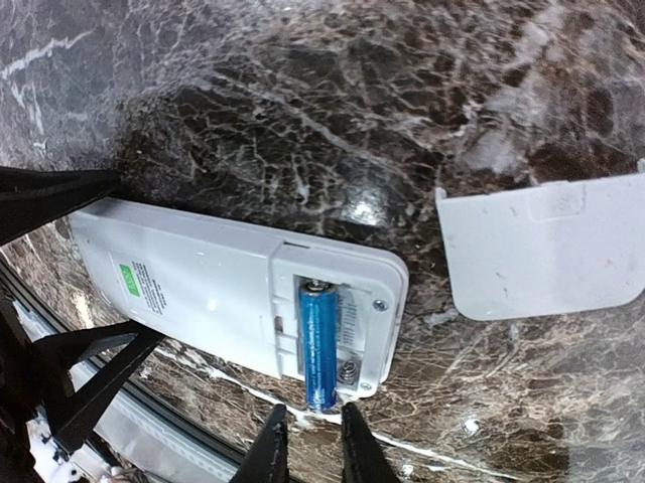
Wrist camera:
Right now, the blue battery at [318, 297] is 4 cm from the gripper tips.
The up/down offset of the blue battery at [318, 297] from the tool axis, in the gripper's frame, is 3 cm up.
